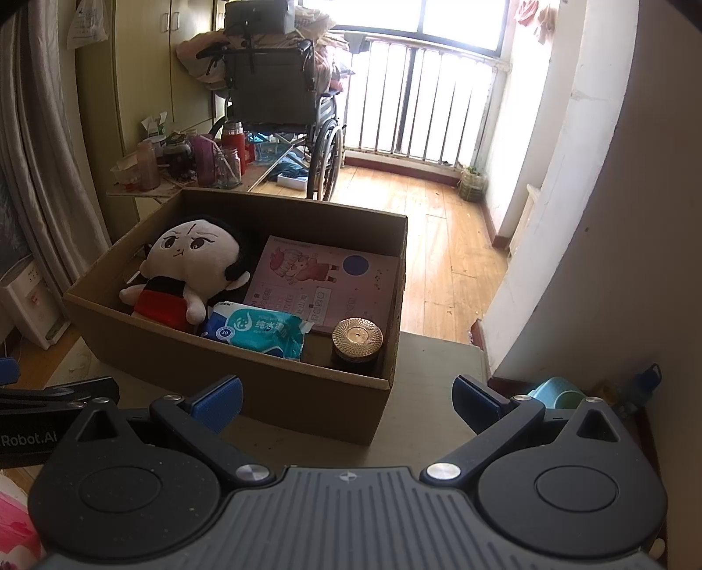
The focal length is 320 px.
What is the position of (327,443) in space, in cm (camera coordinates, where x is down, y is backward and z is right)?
(14.1, -28.4, -3.2)

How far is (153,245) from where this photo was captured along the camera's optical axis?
0.363m

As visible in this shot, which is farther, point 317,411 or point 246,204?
point 246,204

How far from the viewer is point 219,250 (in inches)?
14.51

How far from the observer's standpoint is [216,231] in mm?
375

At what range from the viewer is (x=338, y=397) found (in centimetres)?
24.3

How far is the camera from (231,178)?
0.861 m

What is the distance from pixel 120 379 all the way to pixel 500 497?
0.400 m

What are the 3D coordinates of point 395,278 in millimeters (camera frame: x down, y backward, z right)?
(-19, -399, 42)

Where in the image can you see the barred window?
[420,101]

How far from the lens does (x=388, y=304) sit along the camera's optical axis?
15.08 inches

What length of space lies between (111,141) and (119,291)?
0.987 m

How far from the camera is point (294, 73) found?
106.3 cm

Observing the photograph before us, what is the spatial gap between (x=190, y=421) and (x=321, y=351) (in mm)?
284

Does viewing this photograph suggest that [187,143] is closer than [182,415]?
No

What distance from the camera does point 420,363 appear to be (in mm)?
372

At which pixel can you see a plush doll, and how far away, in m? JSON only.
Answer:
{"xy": [189, 267], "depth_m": 0.350}

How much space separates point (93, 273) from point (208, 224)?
165mm

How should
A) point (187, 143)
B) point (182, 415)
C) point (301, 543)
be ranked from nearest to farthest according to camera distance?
point (301, 543) < point (182, 415) < point (187, 143)
